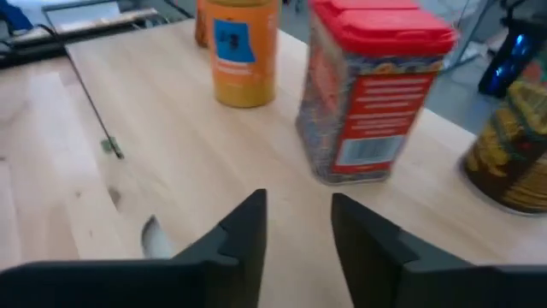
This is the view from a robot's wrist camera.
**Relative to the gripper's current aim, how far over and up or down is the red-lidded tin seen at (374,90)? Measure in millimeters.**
Right by 29 mm, up by 42 mm.

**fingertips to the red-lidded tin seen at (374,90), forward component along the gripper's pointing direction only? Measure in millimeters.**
15 mm.

